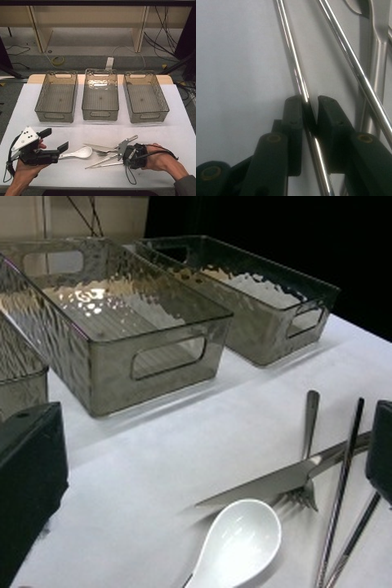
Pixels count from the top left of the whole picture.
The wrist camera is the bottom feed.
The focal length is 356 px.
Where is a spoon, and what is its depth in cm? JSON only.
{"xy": [239, 542], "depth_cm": 23.8}
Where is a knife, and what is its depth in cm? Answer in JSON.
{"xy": [268, 482], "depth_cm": 28.3}
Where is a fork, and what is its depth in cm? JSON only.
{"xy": [311, 423], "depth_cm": 35.1}
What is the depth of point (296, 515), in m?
0.264
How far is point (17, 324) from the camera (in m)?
0.416
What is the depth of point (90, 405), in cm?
30.4
